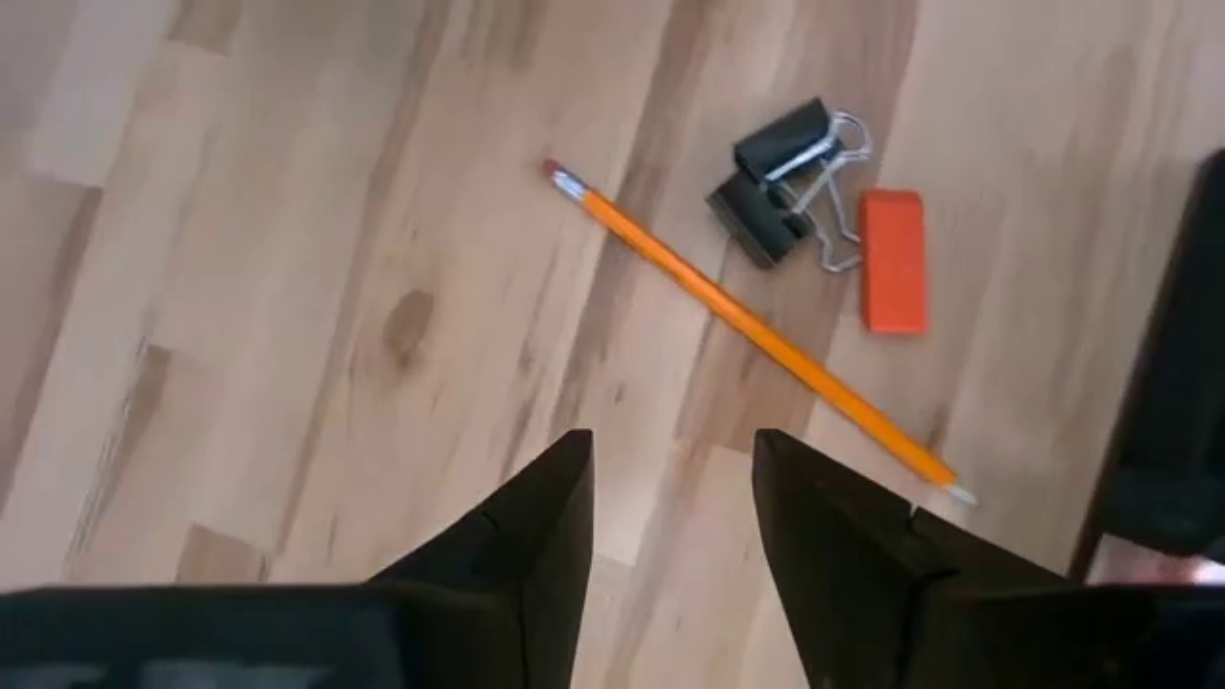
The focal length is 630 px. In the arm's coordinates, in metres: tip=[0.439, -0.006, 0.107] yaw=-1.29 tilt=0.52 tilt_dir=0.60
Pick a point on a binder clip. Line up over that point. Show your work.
Binder clip: at (797, 152)
Where the gripper would land: (713, 442)
Error right in the picture: about 0.030 m
Error up in the picture: about 0.097 m
Picture right, in the arm's axes = (cos(yaw), sin(yaw)) = (cos(-1.29), sin(-1.29)) = (0.277, -0.961)
Picture up, in the arm's axes = (-sin(yaw), cos(yaw)) = (0.961, 0.277)
Move = error right * picture right + error up * picture up = 0.030 * (0.277, -0.961) + 0.097 * (0.961, 0.277) = (0.102, -0.002) m
Goal = tip + move = (0.439, -0.006) + (0.102, -0.002) = (0.541, -0.008) m
Length of the move = sqrt(0.102^2 + (-0.002)^2) = 0.102 m
Lined up before the move (within 0.02 m)? 0.102 >= 0.02, so no
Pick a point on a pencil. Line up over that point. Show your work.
Pencil: at (730, 309)
Where the gripper would land: (713, 442)
Error right in the picture: about 0.007 m
Error up in the picture: about 0.047 m
Picture right, in the arm's axes = (cos(yaw), sin(yaw)) = (cos(-1.29), sin(-1.29)) = (0.277, -0.961)
Picture up, in the arm's axes = (-sin(yaw), cos(yaw)) = (0.961, 0.277)
Move = error right * picture right + error up * picture up = 0.007 * (0.277, -0.961) + 0.047 * (0.961, 0.277) = (0.047, 0.006) m
Goal = tip + move = (0.439, -0.006) + (0.047, 0.006) = (0.486, 0.000) m
Length of the move = sqrt(0.047^2 + 0.006^2) = 0.047 m
Lined up before the move (within 0.02 m)? 0.047 >= 0.02, so no
